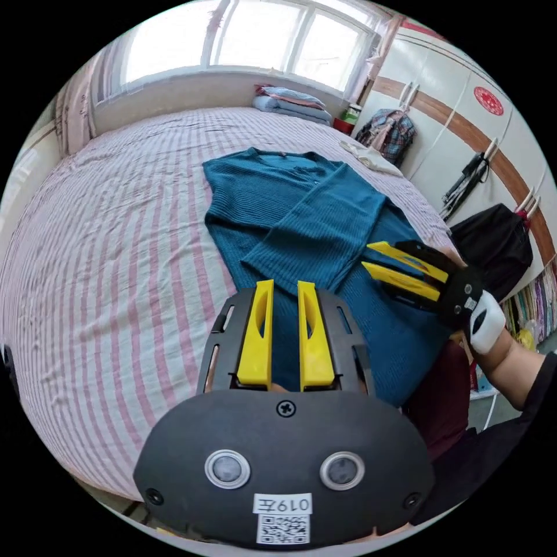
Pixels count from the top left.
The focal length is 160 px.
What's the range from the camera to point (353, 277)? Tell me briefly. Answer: From the lens, point (353, 277) is about 321 millimeters away.
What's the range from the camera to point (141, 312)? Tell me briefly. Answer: From the lens, point (141, 312) is about 212 millimeters away.
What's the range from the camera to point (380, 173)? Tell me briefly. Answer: From the lens, point (380, 173) is about 814 millimeters away.
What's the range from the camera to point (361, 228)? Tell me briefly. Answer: From the lens, point (361, 228) is about 406 millimeters away.
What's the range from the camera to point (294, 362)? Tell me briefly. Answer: From the lens, point (294, 362) is about 223 millimeters away.
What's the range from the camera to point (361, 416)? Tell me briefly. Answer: From the lens, point (361, 416) is about 42 millimeters away.
